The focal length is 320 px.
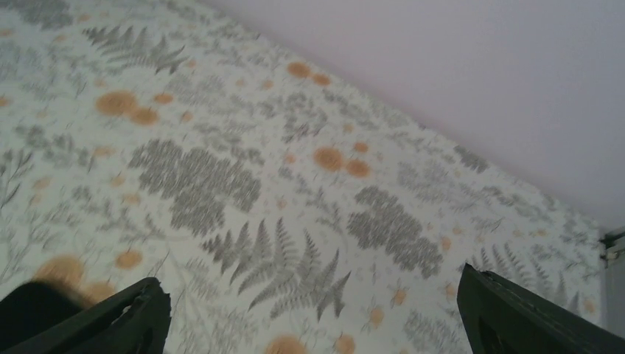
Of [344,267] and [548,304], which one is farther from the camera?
[344,267]

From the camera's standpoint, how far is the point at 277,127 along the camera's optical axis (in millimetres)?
431

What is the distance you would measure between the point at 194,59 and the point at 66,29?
0.183m

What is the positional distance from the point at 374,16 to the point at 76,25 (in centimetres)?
43.6

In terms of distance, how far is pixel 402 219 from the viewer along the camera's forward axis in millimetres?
389

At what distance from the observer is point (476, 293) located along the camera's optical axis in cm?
9.3

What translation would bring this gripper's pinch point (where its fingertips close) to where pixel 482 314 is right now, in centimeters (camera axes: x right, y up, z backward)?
(4.7, -0.5, 0.5)

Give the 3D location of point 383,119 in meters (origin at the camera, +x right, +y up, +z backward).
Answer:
(0.107, 0.093, -0.485)

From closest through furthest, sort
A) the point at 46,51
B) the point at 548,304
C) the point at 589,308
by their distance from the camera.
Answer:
the point at 548,304 < the point at 589,308 < the point at 46,51

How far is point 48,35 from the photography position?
0.440 m

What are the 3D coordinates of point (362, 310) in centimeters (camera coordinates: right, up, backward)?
(4.8, -13.1, -31.6)

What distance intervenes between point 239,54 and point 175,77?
0.109 metres

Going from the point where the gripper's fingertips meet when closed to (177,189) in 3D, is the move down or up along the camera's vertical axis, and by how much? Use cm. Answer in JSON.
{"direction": "up", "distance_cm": 2.4}

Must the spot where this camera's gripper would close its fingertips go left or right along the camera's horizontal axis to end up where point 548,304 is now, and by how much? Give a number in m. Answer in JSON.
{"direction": "right", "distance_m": 0.050}

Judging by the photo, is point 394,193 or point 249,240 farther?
point 394,193

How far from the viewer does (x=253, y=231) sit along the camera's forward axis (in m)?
0.340

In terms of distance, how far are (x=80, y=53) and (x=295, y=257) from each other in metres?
0.411

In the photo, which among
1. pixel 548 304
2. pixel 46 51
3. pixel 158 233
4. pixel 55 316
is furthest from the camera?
pixel 46 51

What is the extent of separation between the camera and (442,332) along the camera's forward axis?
0.321 m

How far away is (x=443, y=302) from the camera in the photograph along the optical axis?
338mm

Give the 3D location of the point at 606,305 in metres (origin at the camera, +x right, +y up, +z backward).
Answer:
(0.352, -0.151, -0.378)

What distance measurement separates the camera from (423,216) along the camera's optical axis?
15.65 inches

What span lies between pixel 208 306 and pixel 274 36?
0.440 meters

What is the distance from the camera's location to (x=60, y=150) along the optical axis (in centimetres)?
34.7

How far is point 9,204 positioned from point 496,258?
1.737 feet

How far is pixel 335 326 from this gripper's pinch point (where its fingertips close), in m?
0.234

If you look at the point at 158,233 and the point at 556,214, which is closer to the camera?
the point at 158,233
